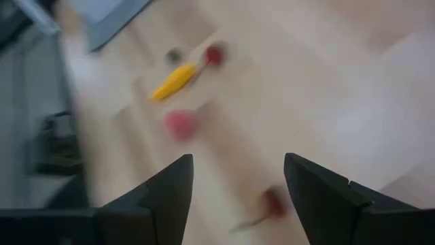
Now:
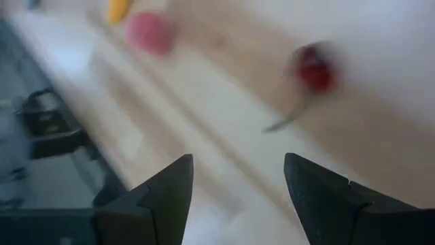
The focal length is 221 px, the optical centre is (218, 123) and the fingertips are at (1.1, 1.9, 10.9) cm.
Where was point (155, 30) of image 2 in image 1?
[183, 125]
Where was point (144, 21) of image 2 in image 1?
[178, 118]
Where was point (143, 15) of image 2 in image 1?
[179, 114]
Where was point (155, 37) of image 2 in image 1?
[182, 130]
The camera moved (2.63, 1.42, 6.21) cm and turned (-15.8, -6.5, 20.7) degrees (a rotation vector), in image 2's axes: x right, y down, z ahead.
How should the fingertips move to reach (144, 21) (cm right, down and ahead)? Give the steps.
Match in image 1: (178, 118)
Lens distortion: small
With the camera's turn undone = (178, 118) rotated by (15.8, 6.5, -20.7) degrees = (192, 67)
Disparity in x = 192 - 144 = 48 px
Pixels from centre = 192 - 218 = -26 px
Depth = (focal length * move right - pixels from centre * move ahead) / disparity = (221 * 2.63 - (-26) * 6.21) / 48 = (581.23 - (-161.46)) / 48 = 742.69 / 48 = 15.5 cm
Right of the camera = (x - centre x) * depth / focal length = (144 - 218) * 15.5 / 221 = -5.2 cm
Down from the camera = (y - centre y) * depth / focal length = (21 - 123) * 15.5 / 221 = -7.2 cm
Offset = (right, down, depth) - fingertips = (-5.2, -7.2, 15.5) - (1.1, 1.9, 10.9) = (-6.3, -9.1, 4.6) cm
If I closed now, would that point be between the fingertips? no
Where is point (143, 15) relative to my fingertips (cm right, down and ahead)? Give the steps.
Match in image 1: (179, 114)
Lens distortion: small
With the camera's turn undone = (179, 114) rotated by (15.8, 6.5, -20.7) degrees = (191, 63)
Disparity in x = 191 - 143 = 48 px
Pixels from centre = 191 - 218 = -27 px
Depth = (focal length * move right - pixels from centre * move ahead) / disparity = (221 * 2.63 - (-27) * 6.21) / 48 = (581.23 - (-167.67)) / 48 = 748.9 / 48 = 15.6 cm
Right of the camera = (x - centre x) * depth / focal length = (143 - 218) * 15.6 / 221 = -5.3 cm
Down from the camera = (y - centre y) * depth / focal length = (15 - 123) * 15.6 / 221 = -7.6 cm
Offset = (right, down, depth) - fingertips = (-5.3, -7.6, 15.6) - (1.1, 1.9, 10.9) = (-6.4, -9.5, 4.7) cm
If I closed now, would that point be between the fingertips? no
